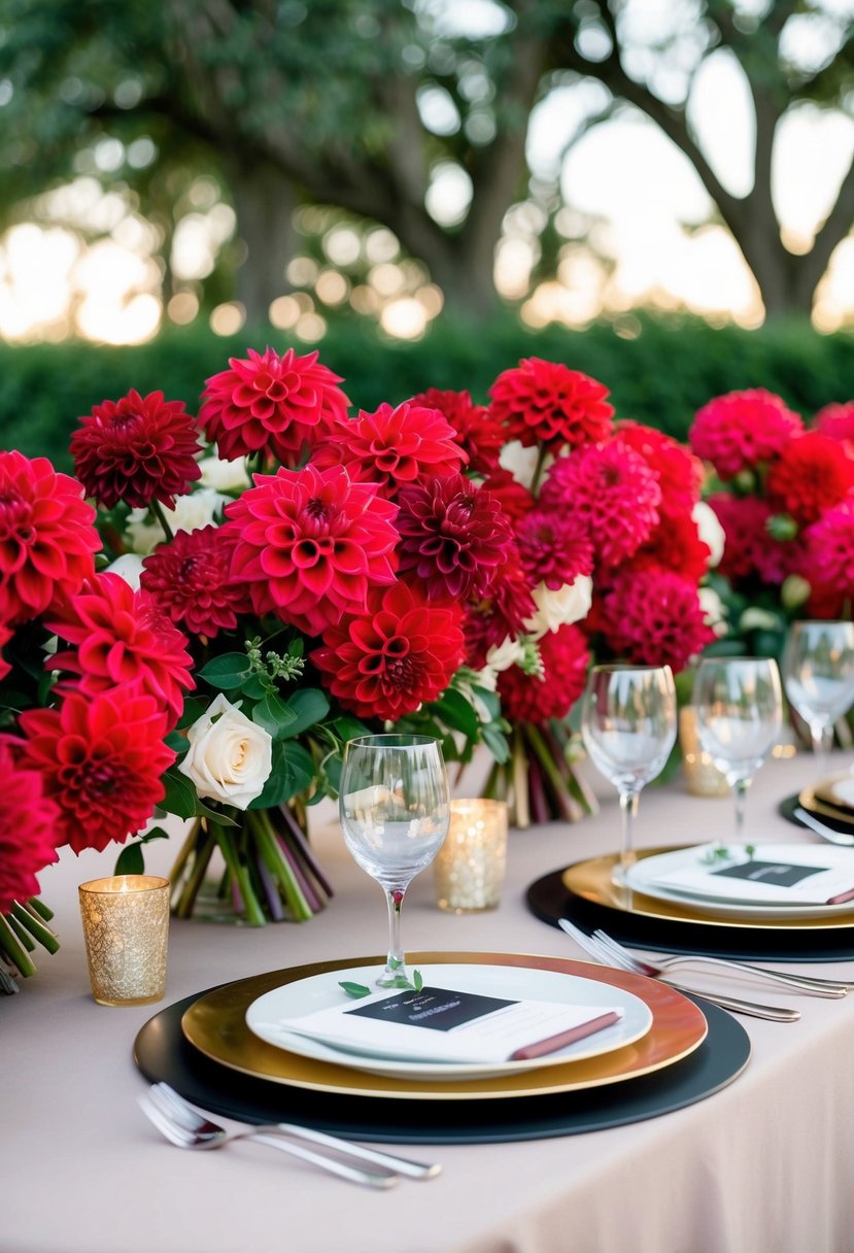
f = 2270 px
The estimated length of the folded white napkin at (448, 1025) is 0.22 m.
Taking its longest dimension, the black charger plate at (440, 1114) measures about 0.36 m.
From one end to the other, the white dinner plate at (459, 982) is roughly 0.27 m.
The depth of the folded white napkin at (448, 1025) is 1.43 m.
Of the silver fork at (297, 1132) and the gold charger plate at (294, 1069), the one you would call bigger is the gold charger plate.
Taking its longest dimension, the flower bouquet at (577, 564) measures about 0.43 m.
